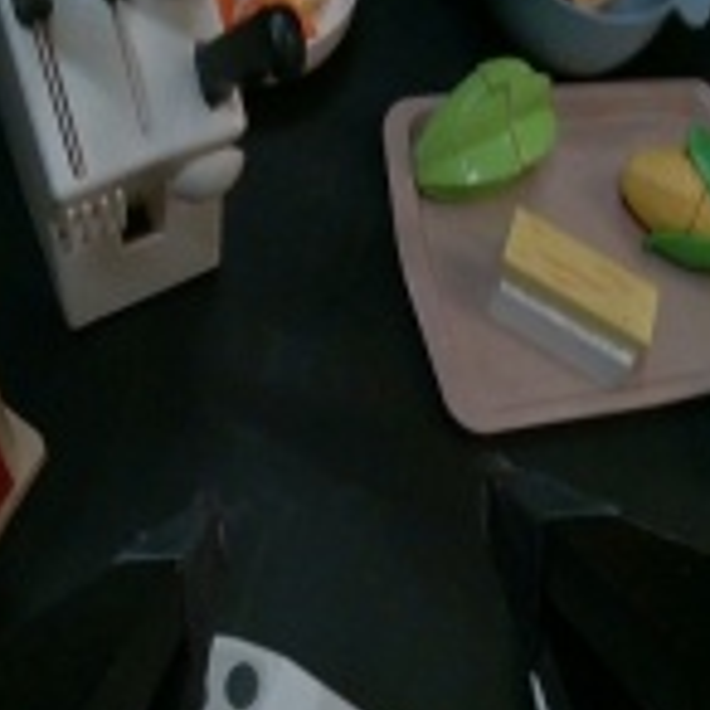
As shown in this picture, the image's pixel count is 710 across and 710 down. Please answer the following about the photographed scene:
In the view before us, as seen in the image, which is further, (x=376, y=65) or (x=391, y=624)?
(x=376, y=65)

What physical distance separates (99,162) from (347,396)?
14.1cm

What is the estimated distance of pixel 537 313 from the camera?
14.10 inches

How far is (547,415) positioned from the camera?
352 mm

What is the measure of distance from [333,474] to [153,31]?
15.5 cm

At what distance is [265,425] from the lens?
1.103ft

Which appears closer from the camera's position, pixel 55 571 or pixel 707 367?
pixel 55 571

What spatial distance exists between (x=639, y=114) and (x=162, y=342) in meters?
0.281

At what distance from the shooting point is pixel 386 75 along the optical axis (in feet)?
1.368

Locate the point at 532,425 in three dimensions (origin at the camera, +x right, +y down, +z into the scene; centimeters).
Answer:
(8.2, 2.5, 35.6)

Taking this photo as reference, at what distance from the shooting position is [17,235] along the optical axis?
1.140 ft

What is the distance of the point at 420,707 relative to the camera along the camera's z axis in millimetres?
306

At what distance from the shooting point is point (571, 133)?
1.386 feet

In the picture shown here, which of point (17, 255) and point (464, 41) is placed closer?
point (17, 255)

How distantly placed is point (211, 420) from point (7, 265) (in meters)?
0.108

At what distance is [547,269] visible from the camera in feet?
1.151

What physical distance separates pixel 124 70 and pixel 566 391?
0.742 ft

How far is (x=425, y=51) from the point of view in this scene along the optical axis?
42.7 centimetres

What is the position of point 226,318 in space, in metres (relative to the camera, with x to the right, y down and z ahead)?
(-0.059, -0.012, 0.351)

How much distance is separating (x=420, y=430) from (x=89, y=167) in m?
0.169

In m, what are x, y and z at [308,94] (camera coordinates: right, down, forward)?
(-0.024, -0.102, 0.404)
